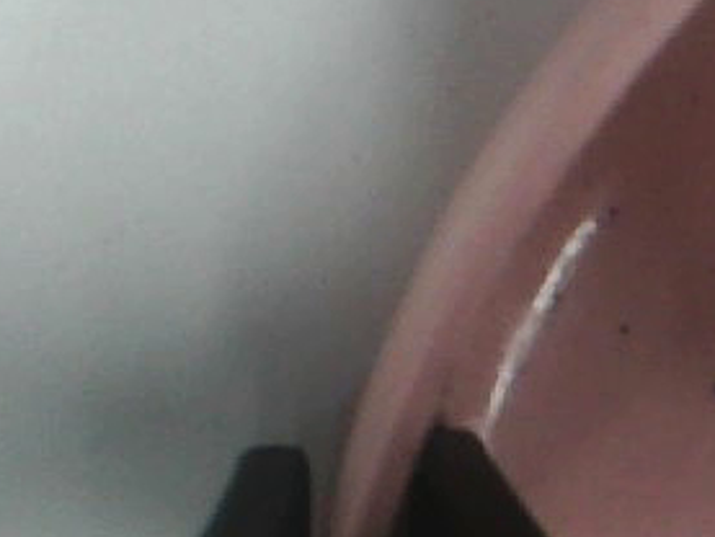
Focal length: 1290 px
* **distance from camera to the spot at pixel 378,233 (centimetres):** 11.2
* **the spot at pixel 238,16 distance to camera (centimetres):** 10.4
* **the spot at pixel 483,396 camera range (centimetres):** 11.8
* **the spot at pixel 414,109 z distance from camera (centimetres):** 10.9
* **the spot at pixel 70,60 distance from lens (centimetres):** 10.3
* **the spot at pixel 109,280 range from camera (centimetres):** 10.9
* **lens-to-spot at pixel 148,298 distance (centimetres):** 11.0
